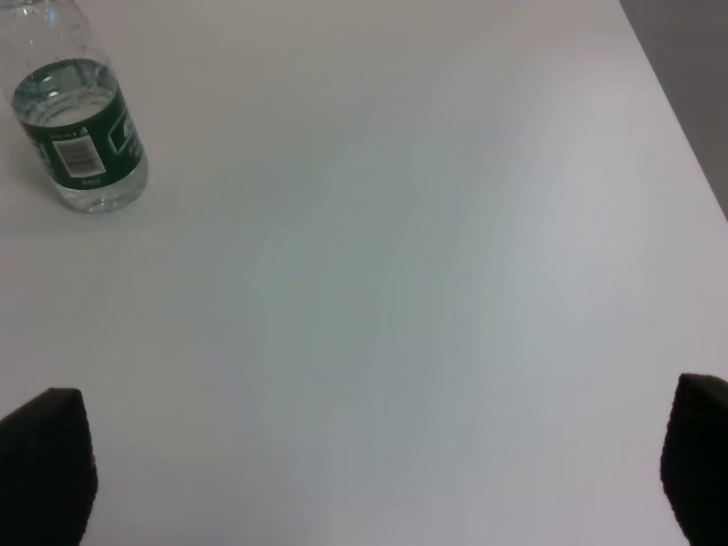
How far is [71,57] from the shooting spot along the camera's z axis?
0.364m

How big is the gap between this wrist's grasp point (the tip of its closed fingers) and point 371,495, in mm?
213

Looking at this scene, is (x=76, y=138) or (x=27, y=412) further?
(x=76, y=138)

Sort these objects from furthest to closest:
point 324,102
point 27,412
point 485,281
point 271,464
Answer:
point 324,102
point 485,281
point 271,464
point 27,412

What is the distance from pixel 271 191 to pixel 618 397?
239 mm

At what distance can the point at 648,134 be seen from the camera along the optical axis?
1.542 feet

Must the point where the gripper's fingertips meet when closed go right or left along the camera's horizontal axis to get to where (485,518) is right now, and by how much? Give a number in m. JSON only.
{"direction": "right", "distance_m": 0.052}

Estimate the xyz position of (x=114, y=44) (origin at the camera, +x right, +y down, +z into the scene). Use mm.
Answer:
(-192, -180, 538)

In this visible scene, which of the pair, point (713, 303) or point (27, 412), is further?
point (713, 303)

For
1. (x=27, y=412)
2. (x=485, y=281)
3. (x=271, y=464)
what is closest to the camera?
(x=27, y=412)

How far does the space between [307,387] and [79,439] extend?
243mm

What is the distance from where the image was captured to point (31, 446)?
98mm

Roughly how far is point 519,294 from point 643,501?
0.408ft

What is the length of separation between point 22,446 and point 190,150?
1.278ft

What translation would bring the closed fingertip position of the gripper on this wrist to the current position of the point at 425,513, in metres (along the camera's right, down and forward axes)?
(0.025, 0.077, 0.196)

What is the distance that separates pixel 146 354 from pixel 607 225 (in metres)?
0.280

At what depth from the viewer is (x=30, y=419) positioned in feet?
0.336

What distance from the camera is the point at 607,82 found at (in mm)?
505

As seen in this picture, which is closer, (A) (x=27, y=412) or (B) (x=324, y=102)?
(A) (x=27, y=412)

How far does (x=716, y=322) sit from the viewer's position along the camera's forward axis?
0.376m

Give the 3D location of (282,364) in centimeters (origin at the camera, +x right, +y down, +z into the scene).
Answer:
(-4.2, 4.6, 36.3)

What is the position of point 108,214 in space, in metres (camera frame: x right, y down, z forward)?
(-0.157, -0.039, 0.430)

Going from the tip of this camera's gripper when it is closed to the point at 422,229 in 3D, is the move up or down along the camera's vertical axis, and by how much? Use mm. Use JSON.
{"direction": "up", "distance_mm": 60}

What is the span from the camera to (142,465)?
1.083 feet

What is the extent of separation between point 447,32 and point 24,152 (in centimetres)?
32.4

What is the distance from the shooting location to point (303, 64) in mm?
522

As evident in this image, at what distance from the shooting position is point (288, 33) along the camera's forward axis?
0.546 meters
